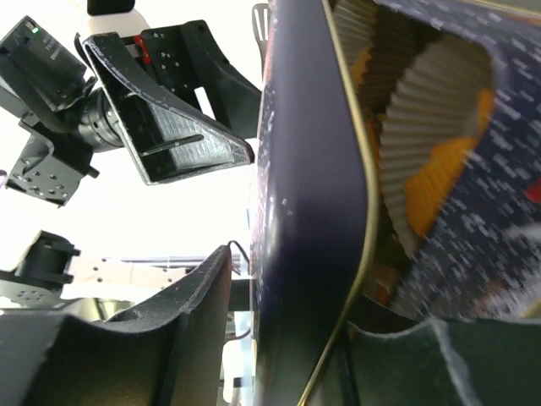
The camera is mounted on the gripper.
Please determine whether the spot at 101,30 is closer to the camera than the spot at 323,30. (yes/no)
no
Can you measure the spot at 174,87 to the spot at 208,97? Answer in a sentence.
The direct distance between the spot at 174,87 and the spot at 208,97 works out to 3.2 centimeters.
Not the pixel distance, the real one: how far is the spot at 214,123 from the spot at 101,30? Answer in a sentence.
Between the spot at 214,123 and the spot at 101,30, the distance is 10.9 centimeters.
Which of these is closer to the viewer: the spot at 174,87 or the spot at 214,123? Answer in a sentence.
Looking at the spot at 174,87 and the spot at 214,123, the camera sits closer to the spot at 214,123.
